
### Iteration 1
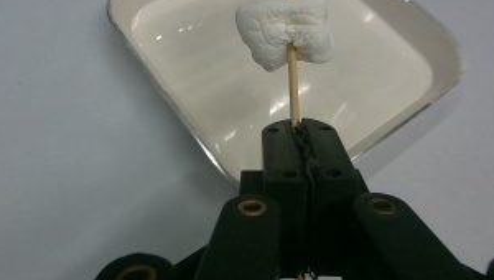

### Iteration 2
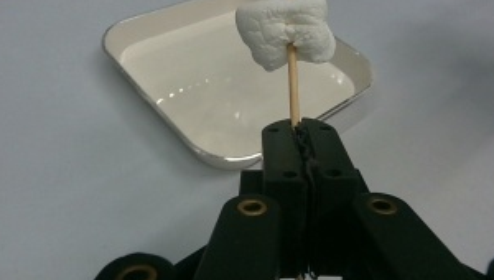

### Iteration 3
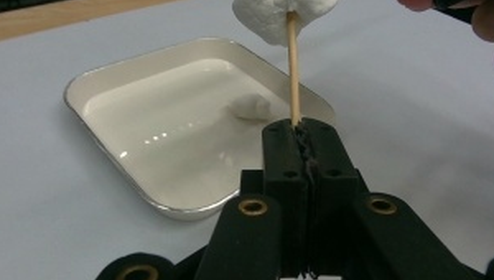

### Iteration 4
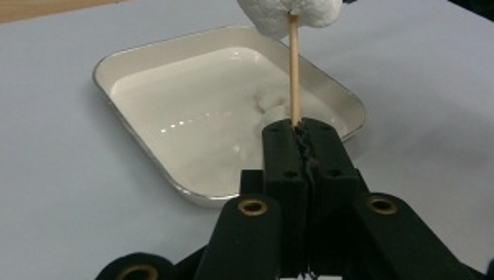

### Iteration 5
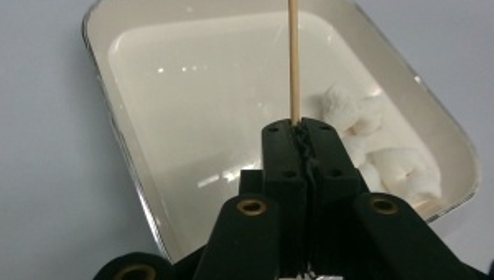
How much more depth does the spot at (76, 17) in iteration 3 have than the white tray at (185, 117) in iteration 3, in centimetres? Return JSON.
{"value_cm": 13.9}
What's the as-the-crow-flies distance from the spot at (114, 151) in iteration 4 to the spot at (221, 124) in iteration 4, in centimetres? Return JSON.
{"value_cm": 7.1}
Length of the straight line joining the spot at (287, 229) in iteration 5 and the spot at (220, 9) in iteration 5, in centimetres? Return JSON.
{"value_cm": 15.2}
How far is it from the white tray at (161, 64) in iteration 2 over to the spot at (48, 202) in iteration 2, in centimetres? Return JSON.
{"value_cm": 12.0}
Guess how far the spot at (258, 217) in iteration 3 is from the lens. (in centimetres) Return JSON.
{"value_cm": 7.0}
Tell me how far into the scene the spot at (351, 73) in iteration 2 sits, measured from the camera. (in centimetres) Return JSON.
{"value_cm": 26.8}
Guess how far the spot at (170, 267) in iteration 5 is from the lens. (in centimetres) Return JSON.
{"value_cm": 6.1}
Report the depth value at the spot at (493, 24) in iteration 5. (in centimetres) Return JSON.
{"value_cm": 28.2}
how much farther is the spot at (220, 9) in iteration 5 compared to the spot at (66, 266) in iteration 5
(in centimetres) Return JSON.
{"value_cm": 7.8}
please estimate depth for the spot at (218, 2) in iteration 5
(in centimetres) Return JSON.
{"value_cm": 19.5}
